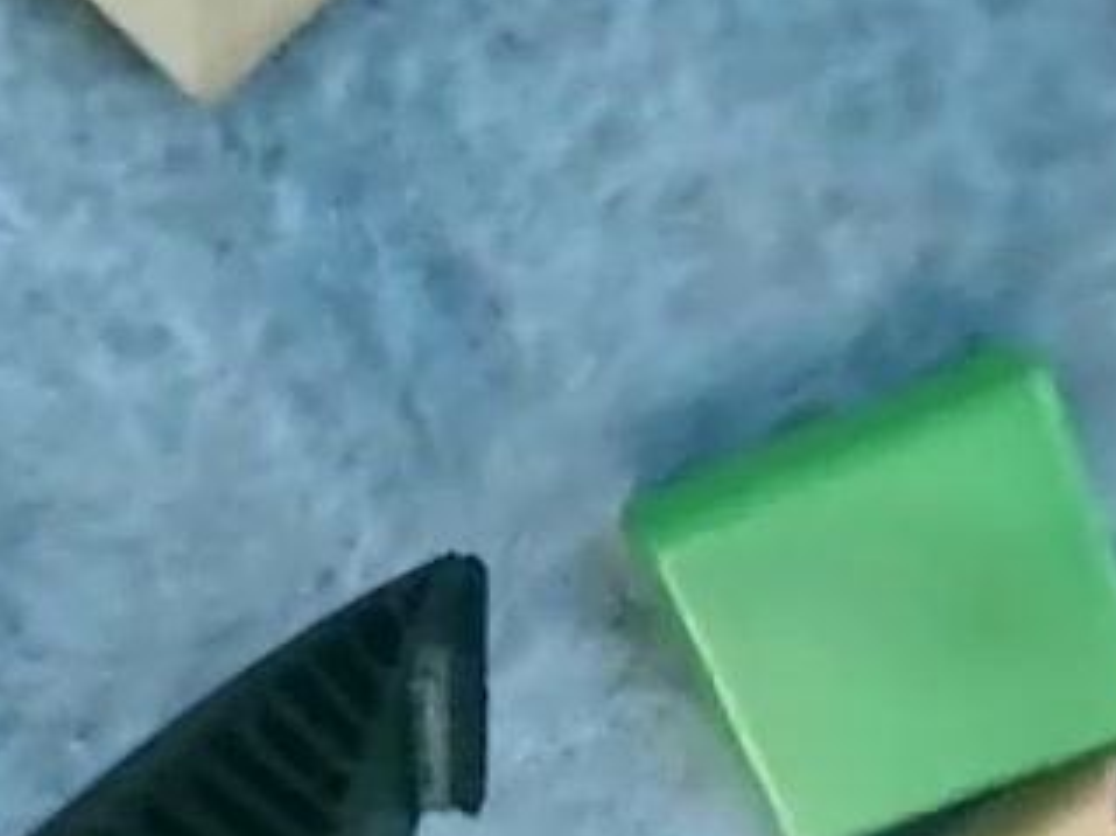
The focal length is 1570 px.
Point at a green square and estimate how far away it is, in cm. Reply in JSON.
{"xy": [900, 596], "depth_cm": 12.5}
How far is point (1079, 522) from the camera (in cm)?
12.4
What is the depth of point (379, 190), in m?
0.124
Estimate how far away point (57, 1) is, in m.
0.118
